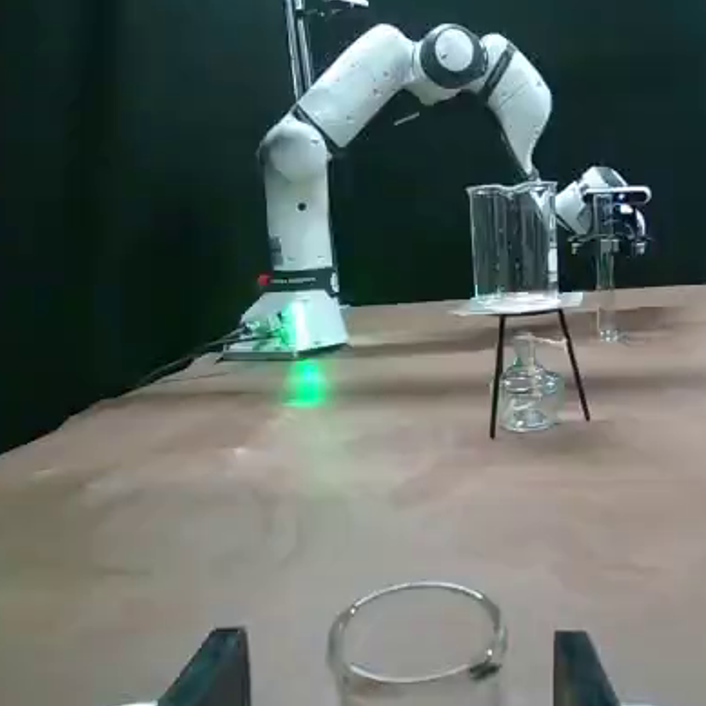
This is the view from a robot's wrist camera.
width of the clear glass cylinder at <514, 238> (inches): 3.3
